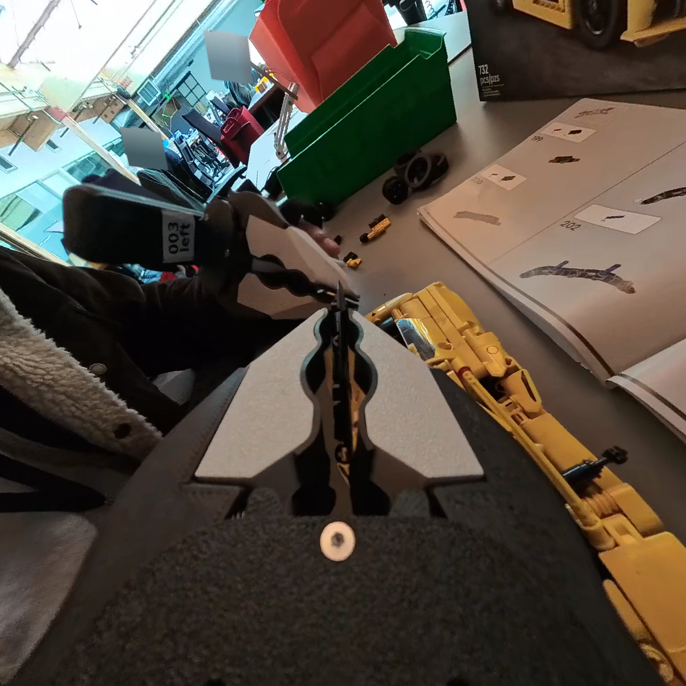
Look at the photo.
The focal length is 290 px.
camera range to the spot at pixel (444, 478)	63 millimeters
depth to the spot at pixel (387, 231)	380 millimeters
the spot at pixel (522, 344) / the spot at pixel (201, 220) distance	266 millimeters
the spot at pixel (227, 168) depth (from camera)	4160 millimeters
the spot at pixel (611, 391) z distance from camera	163 millimeters
